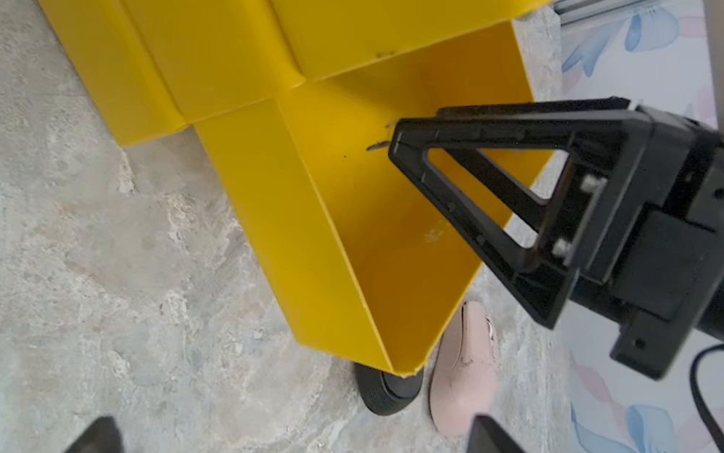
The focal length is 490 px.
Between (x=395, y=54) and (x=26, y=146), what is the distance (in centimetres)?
18.9

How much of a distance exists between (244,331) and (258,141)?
0.148 meters

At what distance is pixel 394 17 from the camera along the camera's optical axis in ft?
0.389

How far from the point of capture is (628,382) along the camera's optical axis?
0.697 m

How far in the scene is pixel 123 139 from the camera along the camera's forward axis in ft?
0.761

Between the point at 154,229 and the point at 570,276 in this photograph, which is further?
the point at 154,229

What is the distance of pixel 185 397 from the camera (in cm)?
27.5

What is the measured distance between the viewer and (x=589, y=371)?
725 mm

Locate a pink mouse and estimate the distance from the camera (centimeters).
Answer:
(461, 377), 45.1 centimeters

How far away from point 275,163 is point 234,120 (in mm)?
24

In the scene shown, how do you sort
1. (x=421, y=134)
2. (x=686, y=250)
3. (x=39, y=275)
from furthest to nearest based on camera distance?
(x=39, y=275), (x=421, y=134), (x=686, y=250)

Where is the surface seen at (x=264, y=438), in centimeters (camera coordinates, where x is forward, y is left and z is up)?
(31.7, 6.4, -12.2)

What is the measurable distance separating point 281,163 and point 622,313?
12.8 centimetres

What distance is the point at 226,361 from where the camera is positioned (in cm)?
29.5

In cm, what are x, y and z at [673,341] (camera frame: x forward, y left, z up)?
(16.6, -9.2, -3.1)

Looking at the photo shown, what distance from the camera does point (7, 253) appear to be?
20.7 centimetres

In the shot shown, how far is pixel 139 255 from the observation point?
0.829ft

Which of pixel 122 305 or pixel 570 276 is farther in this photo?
pixel 122 305
